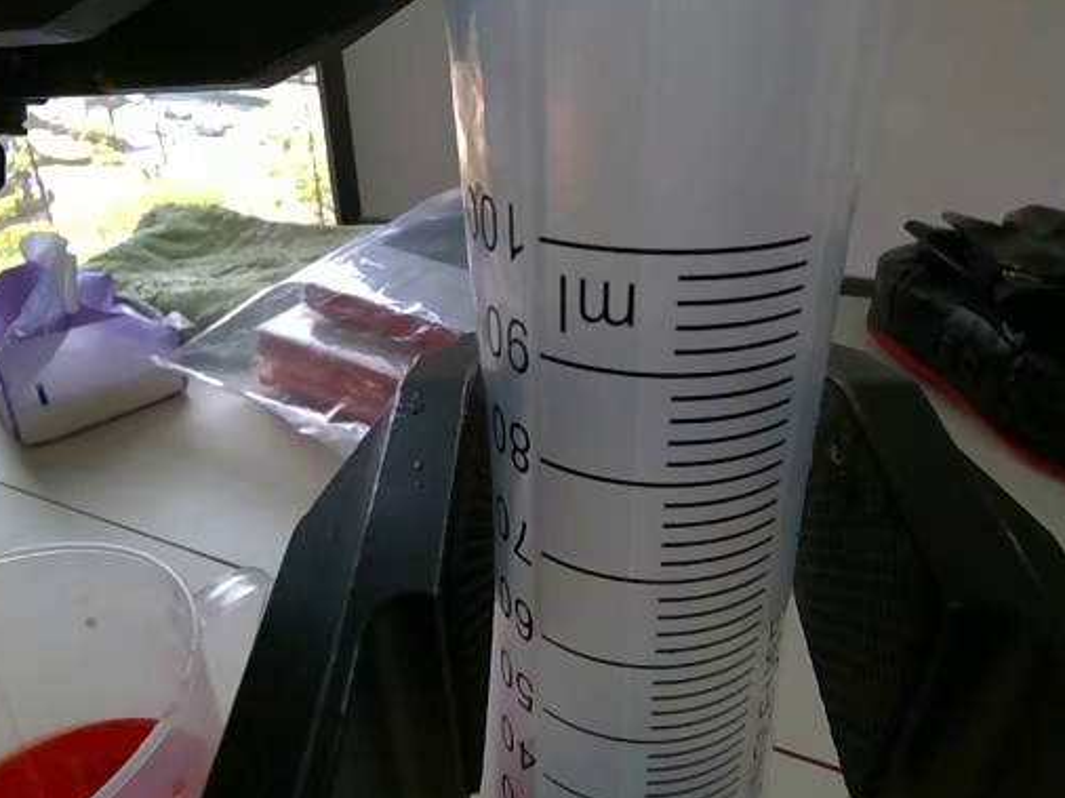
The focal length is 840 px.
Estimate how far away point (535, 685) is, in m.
0.09
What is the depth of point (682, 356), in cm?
6.6
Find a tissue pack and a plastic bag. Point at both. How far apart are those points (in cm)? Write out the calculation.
Tissue pack: at (55, 361), depth ≈ 44.9 cm
Plastic bag: at (331, 346), depth ≈ 44.9 cm
Difference in the image plane ≈ 15.0 cm
Depth difference = 44.9 − 44.9 = 0.0 cm
Total distance = √(difference in the image plane² + depth difference²) = √(15.0² + 0.0²) = 15.0 cm
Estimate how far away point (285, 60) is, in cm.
8.4
